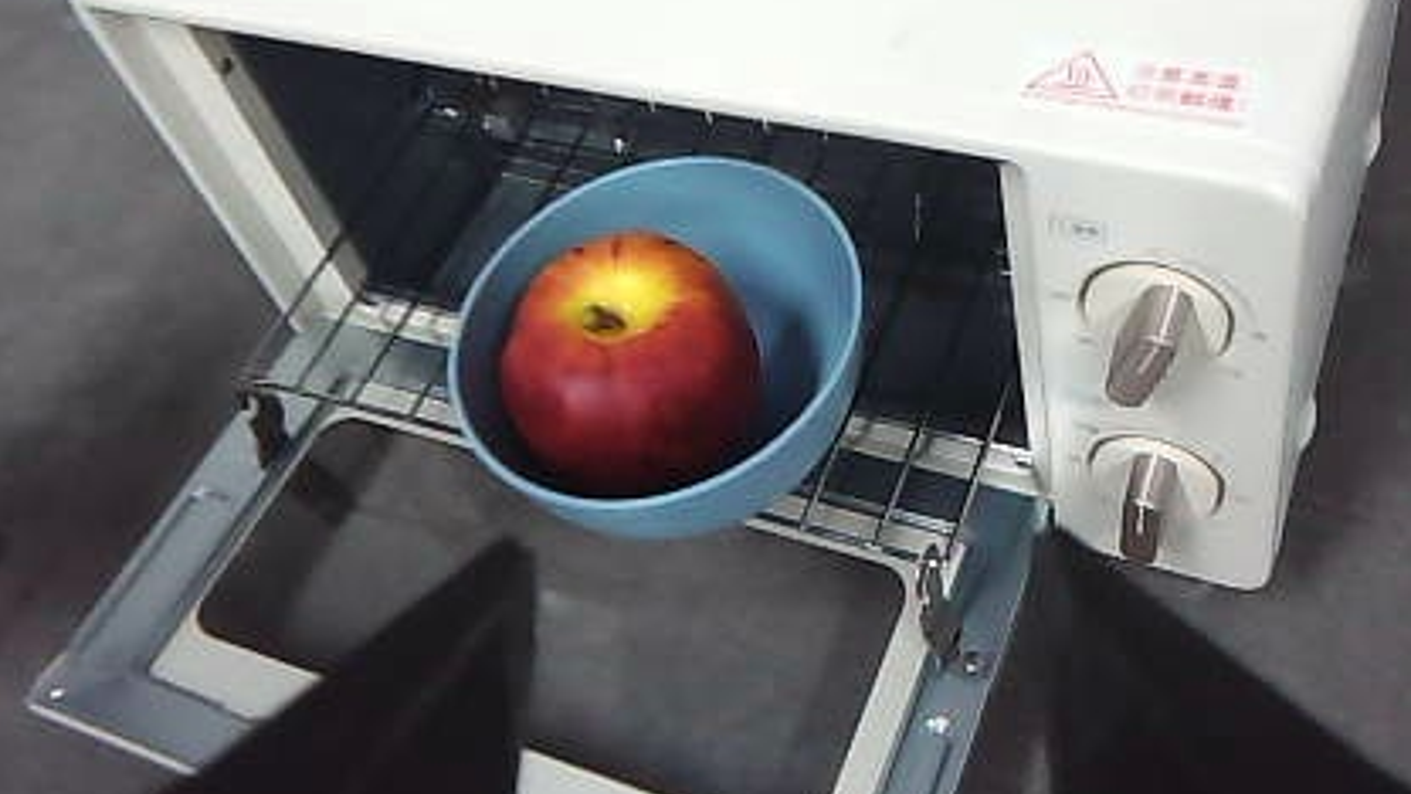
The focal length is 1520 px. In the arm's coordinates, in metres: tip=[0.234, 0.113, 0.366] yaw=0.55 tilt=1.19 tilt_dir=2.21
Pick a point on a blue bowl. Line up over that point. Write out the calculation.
Blue bowl: at (788, 256)
Going straight down, the gripper lands: below the picture
Offset right in the picture ≈ -0.040 m
Offset up in the picture ≈ 0.240 m
Picture right, in the arm's axes = (cos(yaw), sin(yaw)) = (cos(0.55), sin(0.55)) = (0.853, 0.523)
Picture up, in the arm's axes = (-sin(yaw), cos(yaw)) = (-0.523, 0.853)
Move = offset right * picture right + offset up * picture up = -0.040 * (0.853, 0.523) + 0.240 * (-0.523, 0.853) = (-0.160, 0.184) m
Target = tip + move = (0.234, 0.113) + (-0.160, 0.184) = (0.074, 0.297) m
Distance to move = sqrt((-0.160)^2 + 0.184^2) = 0.244 m
Lined up before moving (within 0.02 m)? 0.244 >= 0.02, so no
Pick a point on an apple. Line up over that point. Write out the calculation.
Apple: at (629, 371)
Going straight down, the gripper lands: below the picture
Offset right in the picture ≈ -0.078 m
Offset up in the picture ≈ 0.186 m
Picture right, in the arm's axes = (cos(yaw), sin(yaw)) = (cos(0.55), sin(0.55)) = (0.853, 0.523)
Picture up, in the arm's axes = (-sin(yaw), cos(yaw)) = (-0.523, 0.853)
Move = offset right * picture right + offset up * picture up = -0.078 * (0.853, 0.523) + 0.186 * (-0.523, 0.853) = (-0.164, 0.118) m
Target = tip + move = (0.234, 0.113) + (-0.164, 0.118) = (0.070, 0.231) m
Distance to move = sqrt((-0.164)^2 + 0.118^2) = 0.202 m
Lined up before moving (within 0.02 m)? 0.202 >= 0.02, so no
